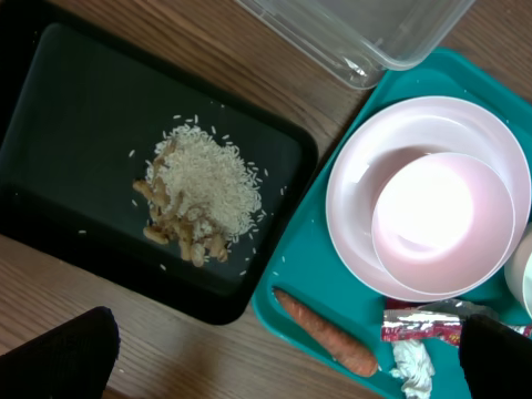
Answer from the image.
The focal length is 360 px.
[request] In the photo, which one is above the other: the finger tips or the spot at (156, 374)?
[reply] The finger tips
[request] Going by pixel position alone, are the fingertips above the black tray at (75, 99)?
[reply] Nope
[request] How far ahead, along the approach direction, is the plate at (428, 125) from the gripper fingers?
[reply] About 24.4 cm
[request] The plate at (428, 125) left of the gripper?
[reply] Nope
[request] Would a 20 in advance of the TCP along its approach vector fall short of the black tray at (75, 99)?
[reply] Nope
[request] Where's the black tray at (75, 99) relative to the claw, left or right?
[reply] Left
